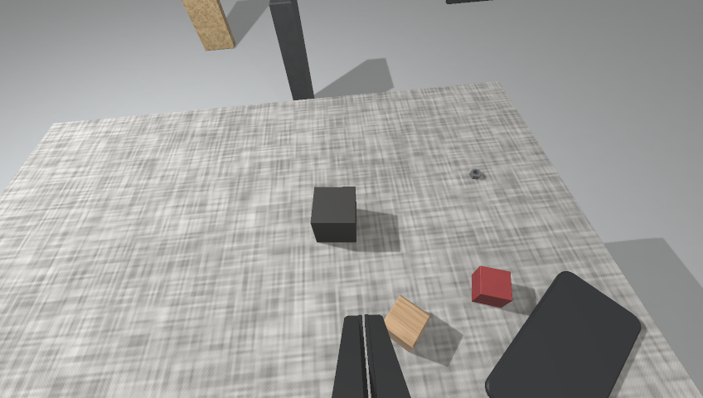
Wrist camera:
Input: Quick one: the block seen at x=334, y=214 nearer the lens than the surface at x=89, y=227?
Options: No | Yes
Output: Yes
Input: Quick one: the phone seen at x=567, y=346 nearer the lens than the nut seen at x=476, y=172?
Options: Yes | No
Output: Yes
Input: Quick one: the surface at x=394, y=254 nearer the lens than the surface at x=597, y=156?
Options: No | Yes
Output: Yes
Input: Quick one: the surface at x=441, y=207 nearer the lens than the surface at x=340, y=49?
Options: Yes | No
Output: Yes
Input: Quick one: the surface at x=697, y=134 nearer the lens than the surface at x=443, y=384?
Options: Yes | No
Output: No
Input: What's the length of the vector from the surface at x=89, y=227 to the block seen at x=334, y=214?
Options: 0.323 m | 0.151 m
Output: 0.323 m
